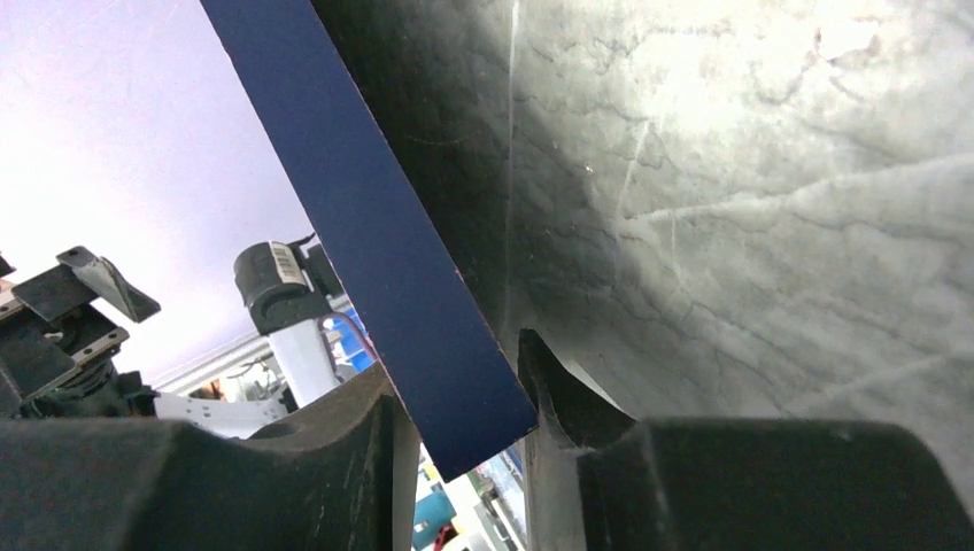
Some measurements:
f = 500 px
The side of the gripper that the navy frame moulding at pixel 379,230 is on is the left.
